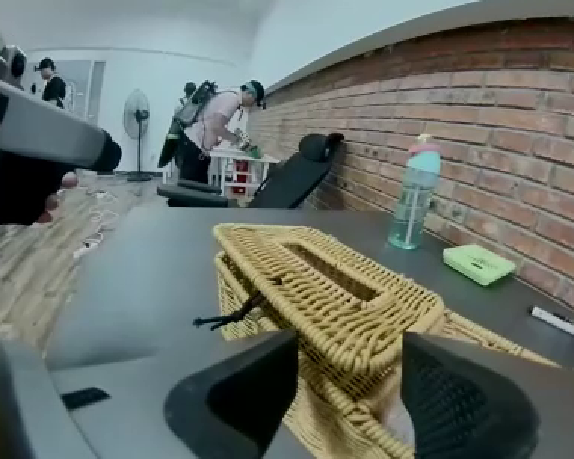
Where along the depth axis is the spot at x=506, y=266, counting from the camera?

14.1 in

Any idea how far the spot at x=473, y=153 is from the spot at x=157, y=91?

186.8 in

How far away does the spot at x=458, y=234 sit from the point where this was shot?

21.2 in

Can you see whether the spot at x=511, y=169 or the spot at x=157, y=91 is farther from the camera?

The spot at x=157, y=91

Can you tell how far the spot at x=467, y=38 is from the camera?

17.0 in

